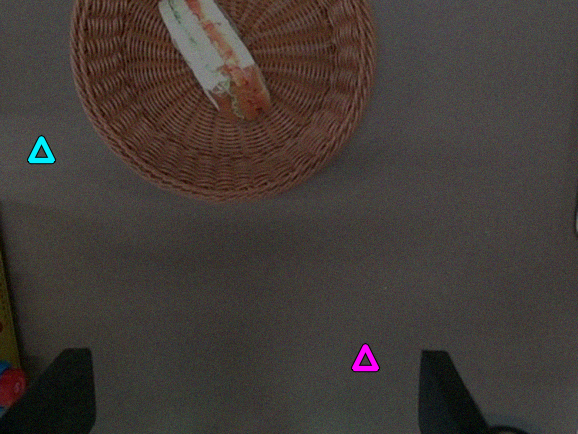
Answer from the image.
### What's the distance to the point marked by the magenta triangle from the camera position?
The point marked by the magenta triangle lies at roughly 27.3 inches from the camera.

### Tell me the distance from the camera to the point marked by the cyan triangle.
The point marked by the cyan triangle lies at roughly 24.4 inches from the camera.

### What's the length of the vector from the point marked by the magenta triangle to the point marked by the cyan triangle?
Taking depth into account, the point marked by the magenta triangle and the point marked by the cyan triangle are 17.8 inches apart.

